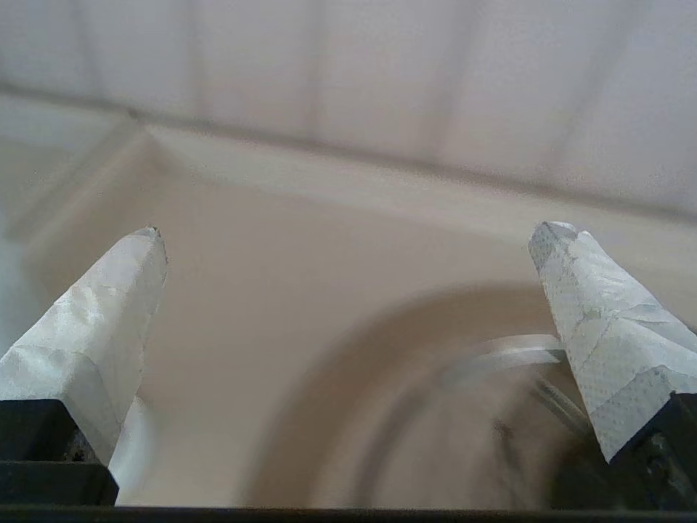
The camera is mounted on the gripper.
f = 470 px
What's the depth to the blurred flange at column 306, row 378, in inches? I'd say 9.0 in.
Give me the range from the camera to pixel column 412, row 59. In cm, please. 29.2 cm, roughly.
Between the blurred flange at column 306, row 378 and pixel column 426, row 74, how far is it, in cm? About 19.7 cm apart.
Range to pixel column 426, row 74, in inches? Maybe 11.7 in.
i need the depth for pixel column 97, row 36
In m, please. Looks like 0.320 m.
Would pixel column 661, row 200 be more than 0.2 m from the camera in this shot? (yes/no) yes
